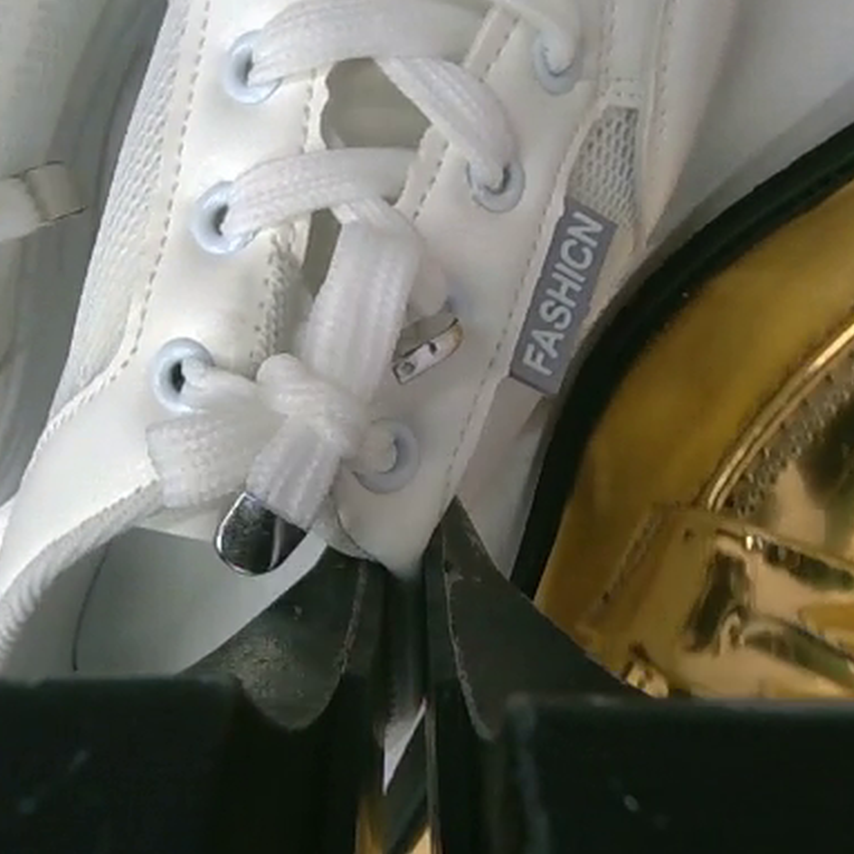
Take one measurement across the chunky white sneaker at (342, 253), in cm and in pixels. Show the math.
True size: about 7.0 cm
Edges: (114, 185), (585, 327)
Apparent size = sqrt((585 - 114)^2 + (327 - 185)^2) = 492 px
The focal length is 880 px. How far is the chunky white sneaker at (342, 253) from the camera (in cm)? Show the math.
Depth = focal length * true size / apparent size = 880 * 7.0 / 492 = 12.5 cm
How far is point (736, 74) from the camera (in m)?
0.170
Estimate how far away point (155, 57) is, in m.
0.120
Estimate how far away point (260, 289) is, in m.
0.108
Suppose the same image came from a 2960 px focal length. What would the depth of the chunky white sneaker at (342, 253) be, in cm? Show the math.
Depth = focal length * true size / apparent size = 2960 * 7.0 / 492 = 42.1 cm
